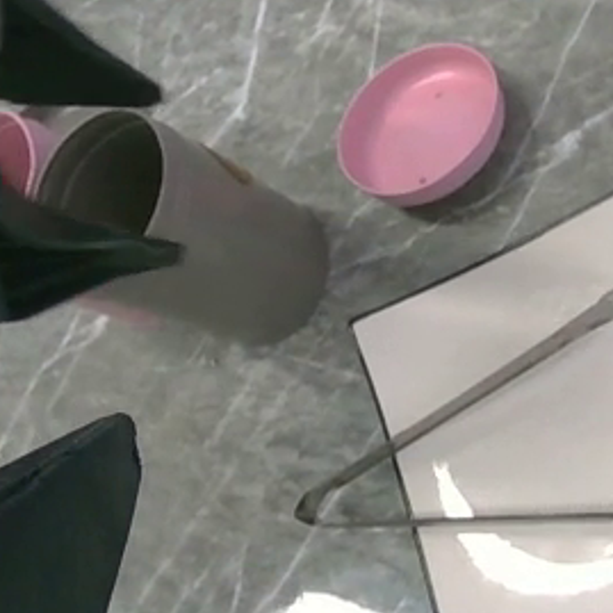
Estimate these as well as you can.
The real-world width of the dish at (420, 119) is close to 11.1cm.
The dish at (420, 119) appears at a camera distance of 58.5cm.
